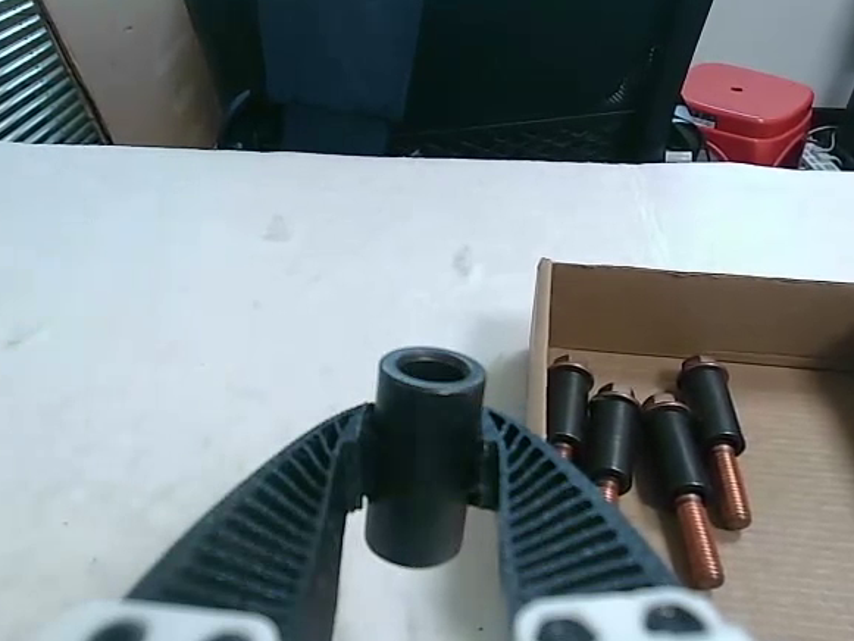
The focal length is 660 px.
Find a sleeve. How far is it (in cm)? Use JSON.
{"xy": [427, 480], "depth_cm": 12.6}
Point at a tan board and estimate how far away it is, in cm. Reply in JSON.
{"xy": [121, 53], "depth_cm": 121.9}
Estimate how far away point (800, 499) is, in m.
0.243
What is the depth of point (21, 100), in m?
0.964
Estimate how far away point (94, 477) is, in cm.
25.5
